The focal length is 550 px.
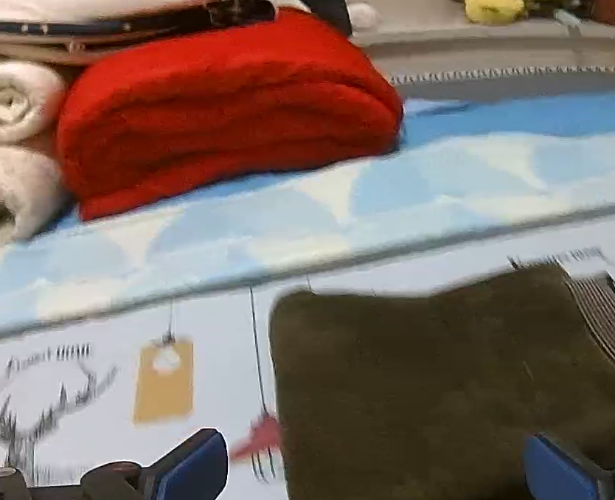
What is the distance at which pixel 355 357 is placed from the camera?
17.28 inches

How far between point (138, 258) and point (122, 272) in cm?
4.0

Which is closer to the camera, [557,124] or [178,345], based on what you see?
[178,345]

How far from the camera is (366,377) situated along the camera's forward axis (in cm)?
42.5

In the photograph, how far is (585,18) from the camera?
140.6 centimetres

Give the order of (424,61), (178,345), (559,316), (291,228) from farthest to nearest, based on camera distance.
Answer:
1. (424,61)
2. (291,228)
3. (178,345)
4. (559,316)

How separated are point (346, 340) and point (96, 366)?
0.975 ft

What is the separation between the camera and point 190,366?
0.55 m

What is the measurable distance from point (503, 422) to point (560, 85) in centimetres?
116.6

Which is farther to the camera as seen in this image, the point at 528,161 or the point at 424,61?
the point at 424,61

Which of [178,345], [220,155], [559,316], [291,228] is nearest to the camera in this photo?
[559,316]

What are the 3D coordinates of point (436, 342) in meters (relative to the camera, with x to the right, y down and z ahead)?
(0.107, 0.077, 0.444)

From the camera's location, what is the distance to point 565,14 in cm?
135.8

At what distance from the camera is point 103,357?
0.58 meters

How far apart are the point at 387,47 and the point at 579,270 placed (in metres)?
0.95

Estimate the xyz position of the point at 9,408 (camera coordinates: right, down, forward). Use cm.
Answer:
(-33.5, 16.2, 52.3)

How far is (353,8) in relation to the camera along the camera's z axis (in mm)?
1345

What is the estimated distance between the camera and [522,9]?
133.6cm

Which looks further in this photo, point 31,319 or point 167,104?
point 167,104

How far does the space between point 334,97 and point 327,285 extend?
0.36m

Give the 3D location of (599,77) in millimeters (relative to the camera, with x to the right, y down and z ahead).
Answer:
(782, -497, 1299)

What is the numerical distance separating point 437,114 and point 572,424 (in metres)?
0.85

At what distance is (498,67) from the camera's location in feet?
4.52
